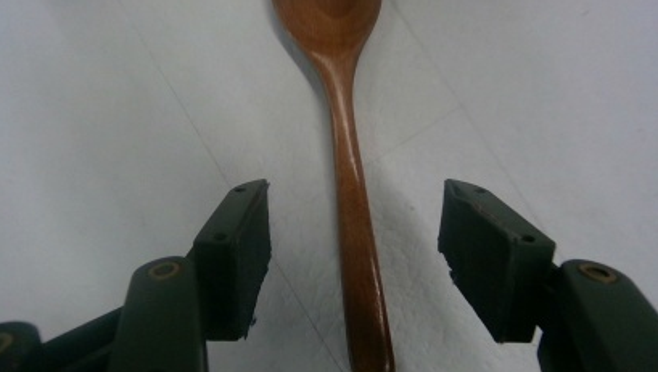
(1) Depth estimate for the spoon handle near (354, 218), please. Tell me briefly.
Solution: 0.128 metres or so.
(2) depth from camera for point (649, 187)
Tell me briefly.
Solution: Estimated at 0.134 metres.
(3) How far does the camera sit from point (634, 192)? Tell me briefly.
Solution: Estimated at 0.134 metres.
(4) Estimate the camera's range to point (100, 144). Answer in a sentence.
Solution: Point (100, 144) sits about 0.137 metres away.
